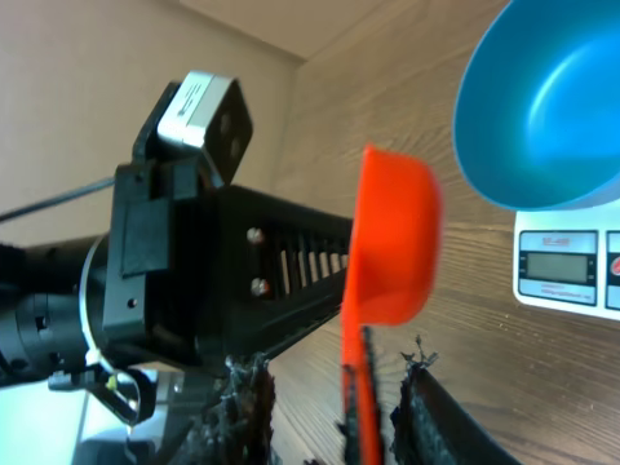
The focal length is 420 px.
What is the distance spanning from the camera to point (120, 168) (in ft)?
0.491

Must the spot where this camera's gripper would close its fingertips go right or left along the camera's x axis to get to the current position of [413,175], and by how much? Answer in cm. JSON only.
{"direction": "right", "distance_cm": 2.6}

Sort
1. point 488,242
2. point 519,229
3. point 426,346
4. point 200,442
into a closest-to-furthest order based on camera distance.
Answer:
1. point 200,442
2. point 519,229
3. point 488,242
4. point 426,346

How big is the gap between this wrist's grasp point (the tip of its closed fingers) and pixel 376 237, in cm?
4.6

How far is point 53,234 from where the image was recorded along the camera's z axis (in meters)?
0.832

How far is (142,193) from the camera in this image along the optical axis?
145 mm

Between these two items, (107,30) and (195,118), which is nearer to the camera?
(195,118)

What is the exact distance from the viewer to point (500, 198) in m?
0.285

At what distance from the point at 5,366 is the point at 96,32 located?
0.816 m

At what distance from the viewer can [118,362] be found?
159 mm

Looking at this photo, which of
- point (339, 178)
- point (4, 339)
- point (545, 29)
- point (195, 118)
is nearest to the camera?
point (4, 339)

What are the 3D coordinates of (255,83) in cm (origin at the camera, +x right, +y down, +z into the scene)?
(-12.0, -33.2, 94.1)

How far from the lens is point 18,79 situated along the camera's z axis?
0.770 meters

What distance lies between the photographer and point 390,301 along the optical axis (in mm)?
129

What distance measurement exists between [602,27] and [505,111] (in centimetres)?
8.5

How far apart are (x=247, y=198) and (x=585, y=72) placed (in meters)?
0.283

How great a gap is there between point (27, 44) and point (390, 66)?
0.636m

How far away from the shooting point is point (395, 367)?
0.497 m

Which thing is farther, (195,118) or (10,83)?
(10,83)

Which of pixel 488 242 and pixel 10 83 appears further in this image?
pixel 10 83

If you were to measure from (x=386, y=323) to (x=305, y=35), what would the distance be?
83.7cm

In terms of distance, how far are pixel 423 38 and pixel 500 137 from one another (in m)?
0.301

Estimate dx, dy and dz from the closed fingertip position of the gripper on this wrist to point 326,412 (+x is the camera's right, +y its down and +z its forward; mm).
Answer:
(18, 233, 528)

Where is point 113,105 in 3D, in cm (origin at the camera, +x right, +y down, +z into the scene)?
(-37.7, -24.5, 83.3)

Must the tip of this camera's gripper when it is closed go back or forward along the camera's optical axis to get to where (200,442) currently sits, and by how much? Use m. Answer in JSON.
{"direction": "back", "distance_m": 0.033}

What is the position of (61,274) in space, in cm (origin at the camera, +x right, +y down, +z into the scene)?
(-9.1, 1.5, 16.0)

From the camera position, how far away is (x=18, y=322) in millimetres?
155
